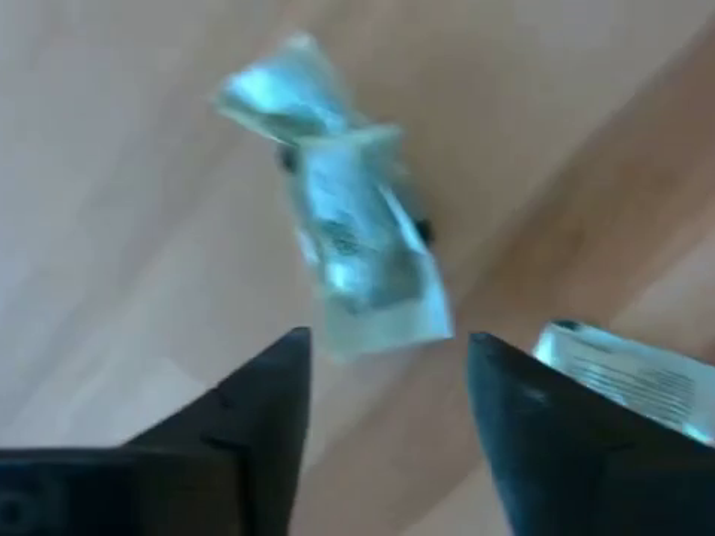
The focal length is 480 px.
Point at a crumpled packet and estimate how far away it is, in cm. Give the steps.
Position in the image: (346, 261)
Edge pixels: (277, 50), (411, 345)
Size in pixels = √((411 − 277)² + (345 − 50)²) = 324 px
Physical size ≈ 8.7 cm
Distance = focal length × physical size / size in pixels = 480 × 8.7 / 324 = 12.9 cm
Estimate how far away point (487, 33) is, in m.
0.116
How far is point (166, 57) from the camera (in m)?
0.119
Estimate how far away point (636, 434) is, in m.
0.063
